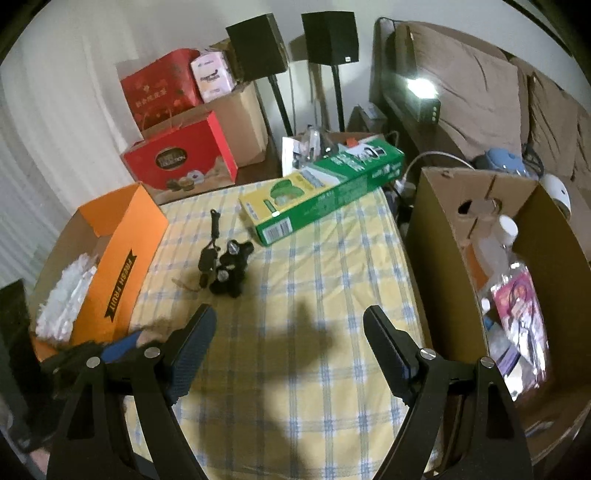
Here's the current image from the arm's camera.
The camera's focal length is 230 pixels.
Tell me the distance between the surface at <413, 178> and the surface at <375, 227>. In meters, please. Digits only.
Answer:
0.32
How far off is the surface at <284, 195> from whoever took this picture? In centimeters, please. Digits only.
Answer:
26
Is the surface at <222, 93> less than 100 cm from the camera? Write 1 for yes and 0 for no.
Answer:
1
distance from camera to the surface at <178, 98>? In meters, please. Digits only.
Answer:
0.51
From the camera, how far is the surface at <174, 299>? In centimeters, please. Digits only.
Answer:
25
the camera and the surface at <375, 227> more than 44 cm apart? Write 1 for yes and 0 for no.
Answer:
0
